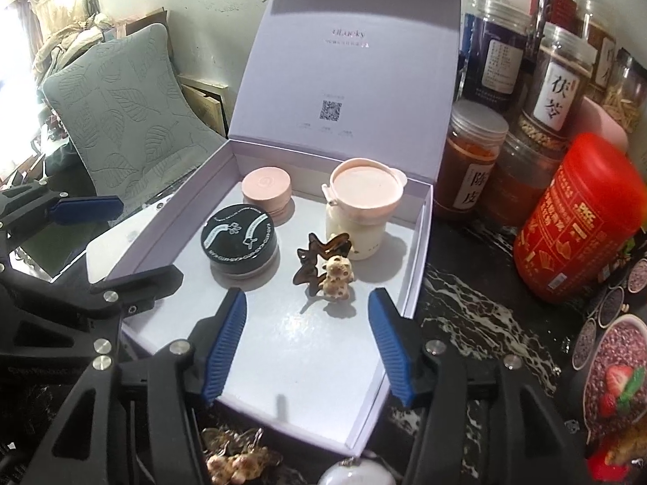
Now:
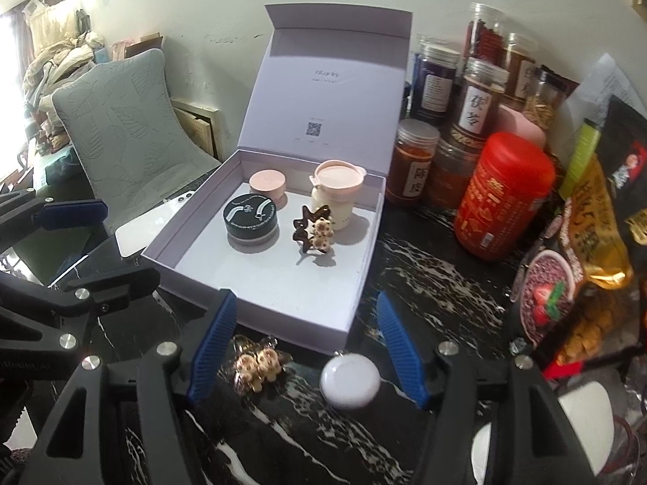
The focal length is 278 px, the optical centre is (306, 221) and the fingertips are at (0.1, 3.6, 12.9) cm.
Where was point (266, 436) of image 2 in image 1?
out of view
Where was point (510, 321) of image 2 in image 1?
[567, 394]
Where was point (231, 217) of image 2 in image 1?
[210, 242]
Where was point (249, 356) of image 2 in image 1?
[222, 459]
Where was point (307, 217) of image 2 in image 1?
[316, 251]
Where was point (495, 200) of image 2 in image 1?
[581, 234]
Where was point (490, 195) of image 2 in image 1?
[575, 225]
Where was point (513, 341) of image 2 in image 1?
[565, 420]
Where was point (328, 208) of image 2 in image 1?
[347, 237]
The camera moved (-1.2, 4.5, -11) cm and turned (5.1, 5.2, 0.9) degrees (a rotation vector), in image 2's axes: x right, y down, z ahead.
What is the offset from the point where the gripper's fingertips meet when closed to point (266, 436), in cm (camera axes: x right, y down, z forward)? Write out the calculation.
Same point in image 1: out of view, so can't triangulate
Depth: about 18.7 cm
Right of the camera: about -3.5 cm
Down from the camera: about 18.9 cm
Offset = (right, down, depth) - fingertips = (-3.5, 18.9, 18.7) - (0.1, 3.6, 12.9) = (-3.6, 15.3, 5.8) cm
Would closing now pinch that exact spot? no
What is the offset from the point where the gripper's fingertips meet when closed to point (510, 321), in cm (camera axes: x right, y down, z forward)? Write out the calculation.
Same point in image 1: (567, 394)
Lens distortion: too large to triangulate
Depth: about 23.4 cm
Right of the camera: about 22.9 cm
Down from the camera: about 11.3 cm
Offset = (right, down, depth) - fingertips = (22.9, 11.3, 23.4) - (0.1, 3.6, 12.9) = (22.8, 7.7, 10.5) cm
Would closing now pinch that exact spot? no
